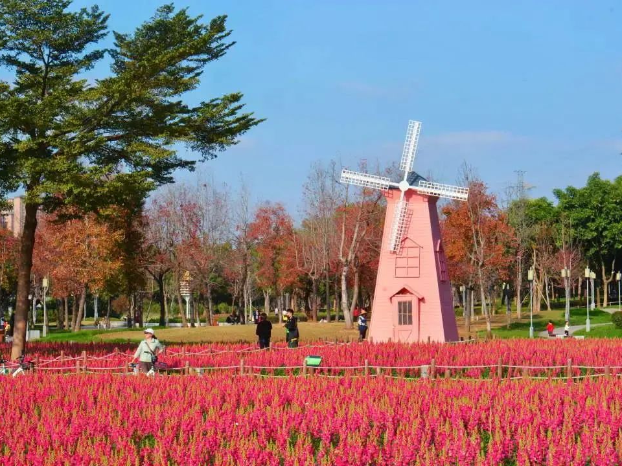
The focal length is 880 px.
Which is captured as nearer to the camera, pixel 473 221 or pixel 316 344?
pixel 316 344

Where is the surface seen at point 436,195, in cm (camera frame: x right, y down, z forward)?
(529, -160, 3690)

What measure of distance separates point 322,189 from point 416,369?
40.0m

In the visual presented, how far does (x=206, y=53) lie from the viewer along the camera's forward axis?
28.6 metres

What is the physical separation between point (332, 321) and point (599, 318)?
18482 mm

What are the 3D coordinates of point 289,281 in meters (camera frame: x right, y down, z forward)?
(-1.66, 3.86, 69.09)

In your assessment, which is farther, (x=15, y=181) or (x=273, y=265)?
(x=273, y=265)

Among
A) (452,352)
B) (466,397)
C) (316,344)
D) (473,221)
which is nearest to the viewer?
(466,397)

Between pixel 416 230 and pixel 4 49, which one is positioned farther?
pixel 416 230

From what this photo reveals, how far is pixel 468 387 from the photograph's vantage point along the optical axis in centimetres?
1673

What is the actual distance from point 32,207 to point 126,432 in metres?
16.3

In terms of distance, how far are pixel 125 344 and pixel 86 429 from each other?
19163 millimetres

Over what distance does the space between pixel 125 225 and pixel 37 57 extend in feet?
83.1

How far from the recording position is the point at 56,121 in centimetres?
2802

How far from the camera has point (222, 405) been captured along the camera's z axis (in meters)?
15.6

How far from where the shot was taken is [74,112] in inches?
1102

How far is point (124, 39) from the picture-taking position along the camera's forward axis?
28.7 metres

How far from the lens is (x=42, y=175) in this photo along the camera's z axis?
89.4ft

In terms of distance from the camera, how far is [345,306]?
185ft

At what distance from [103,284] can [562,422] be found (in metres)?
41.1

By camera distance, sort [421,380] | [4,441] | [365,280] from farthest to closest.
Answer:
[365,280], [421,380], [4,441]

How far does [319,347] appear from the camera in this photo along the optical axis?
93.2 ft

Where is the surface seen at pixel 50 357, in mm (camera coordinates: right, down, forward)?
(-7955, 3805, 26827)
